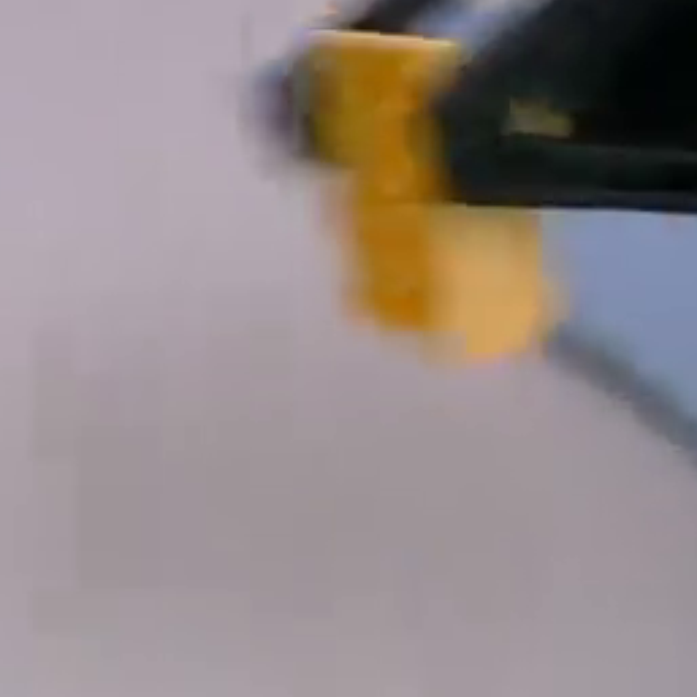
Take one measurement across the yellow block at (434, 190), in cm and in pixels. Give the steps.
True span ≈ 4.7 cm
Edges: (406, 36), (465, 353)
Apparent span = sqrt((465 - 406)^2 + (353 - 36)^2) = 322 px
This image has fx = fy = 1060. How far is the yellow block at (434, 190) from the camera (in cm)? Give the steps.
Depth = focal length * true span / apparent span = 1060 * 4.7 / 322 = 15.5 cm
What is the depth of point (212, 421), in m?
0.359
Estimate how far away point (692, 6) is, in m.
0.142
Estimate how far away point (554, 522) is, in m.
0.399
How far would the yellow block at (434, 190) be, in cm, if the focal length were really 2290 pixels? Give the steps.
Depth = focal length * true span / apparent span = 2290 * 4.7 / 322 = 33.4 cm
